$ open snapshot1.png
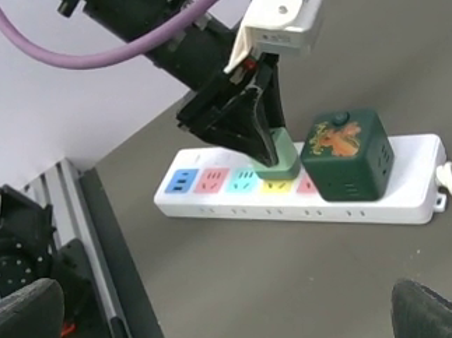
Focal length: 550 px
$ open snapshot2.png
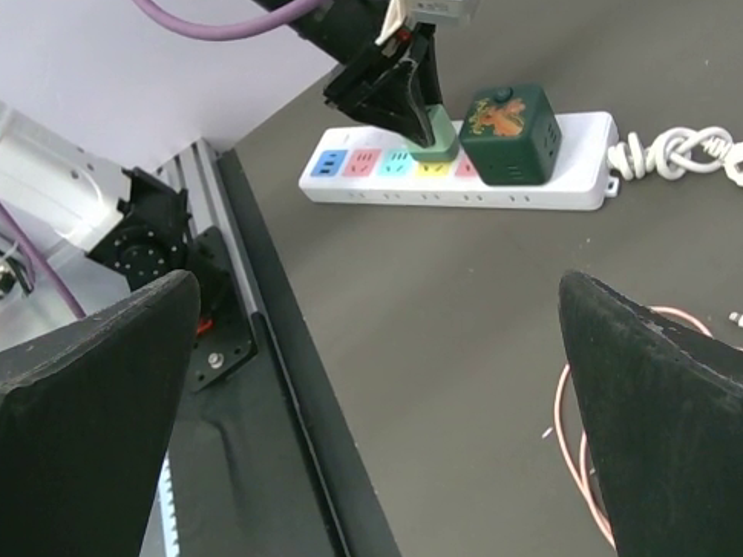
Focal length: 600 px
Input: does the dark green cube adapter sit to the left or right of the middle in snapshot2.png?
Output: right
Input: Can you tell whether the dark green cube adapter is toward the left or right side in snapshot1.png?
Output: right
